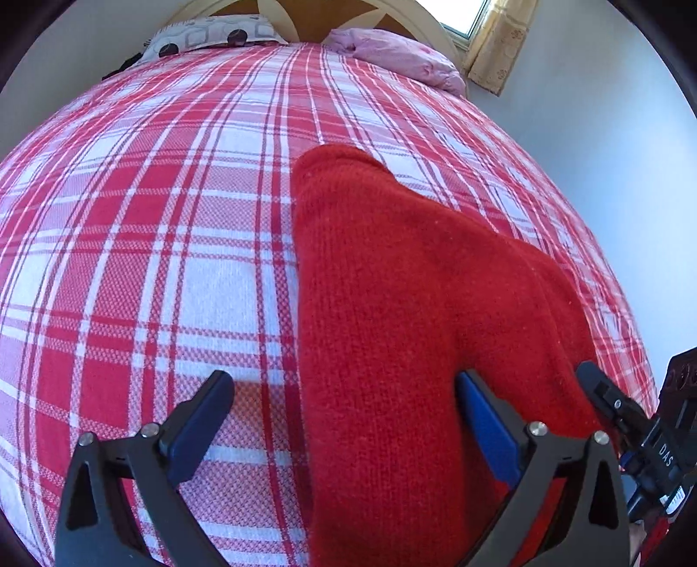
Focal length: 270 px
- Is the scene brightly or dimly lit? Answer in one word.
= Brightly
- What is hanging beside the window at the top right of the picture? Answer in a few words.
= A beige patterned curtain
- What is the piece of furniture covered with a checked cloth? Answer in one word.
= Bed
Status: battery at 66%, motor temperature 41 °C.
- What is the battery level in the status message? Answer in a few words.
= 66%
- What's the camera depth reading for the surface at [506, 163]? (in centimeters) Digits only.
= 42.8
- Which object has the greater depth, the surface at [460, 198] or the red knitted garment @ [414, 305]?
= surface at [460, 198]
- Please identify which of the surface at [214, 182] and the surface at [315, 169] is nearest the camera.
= surface at [315, 169]
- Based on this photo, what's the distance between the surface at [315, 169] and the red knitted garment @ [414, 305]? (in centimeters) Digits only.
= 9.9
